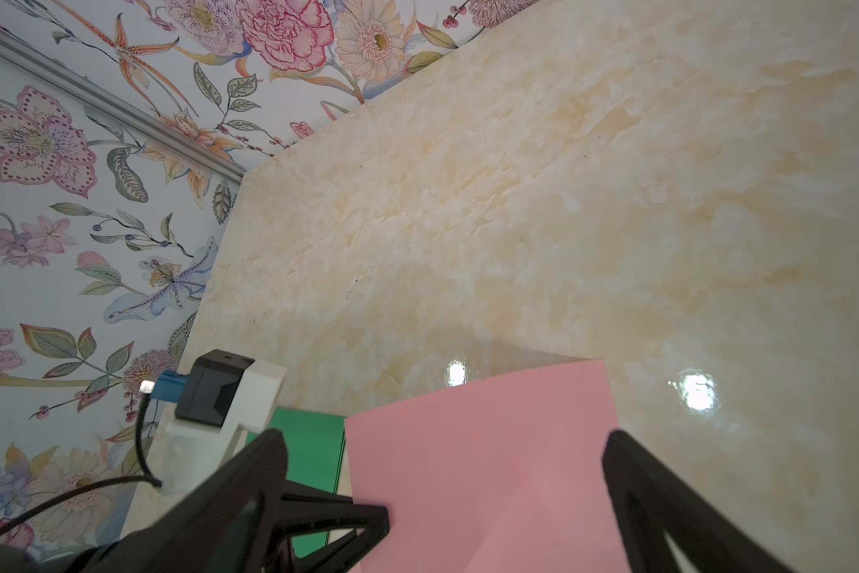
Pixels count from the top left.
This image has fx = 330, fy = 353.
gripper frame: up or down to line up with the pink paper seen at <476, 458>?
down
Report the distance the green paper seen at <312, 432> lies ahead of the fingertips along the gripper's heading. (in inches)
about 7.8 in
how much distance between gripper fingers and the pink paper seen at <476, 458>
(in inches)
about 4.9 in
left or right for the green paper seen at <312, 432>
left
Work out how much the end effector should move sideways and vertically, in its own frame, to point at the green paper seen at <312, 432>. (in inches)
6.1 in left; 9.6 in down
